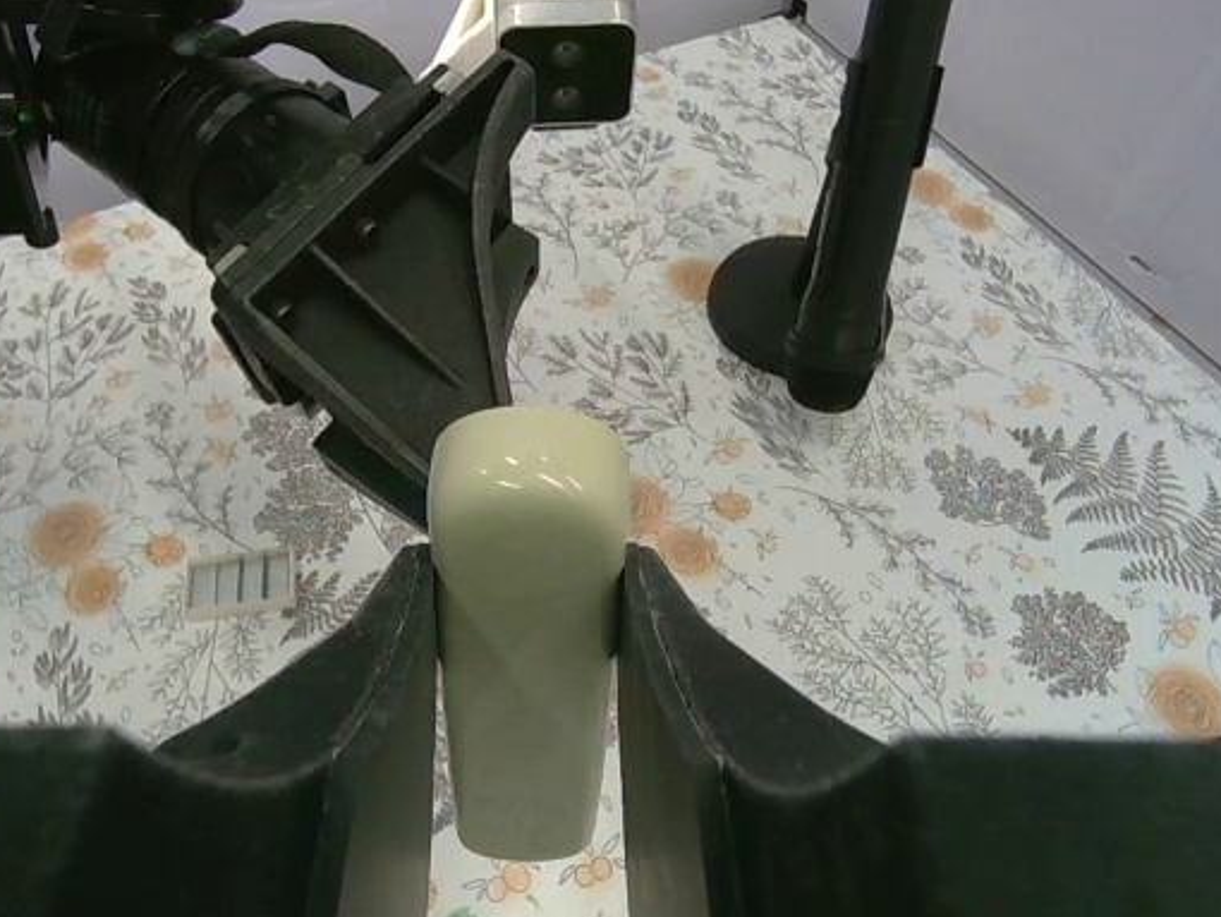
Measured end to end, the short staple strip at (245,585) is approximately 2.2 inches.
The cream bar at (525,630) has a depth from the camera of 5.3 inches.
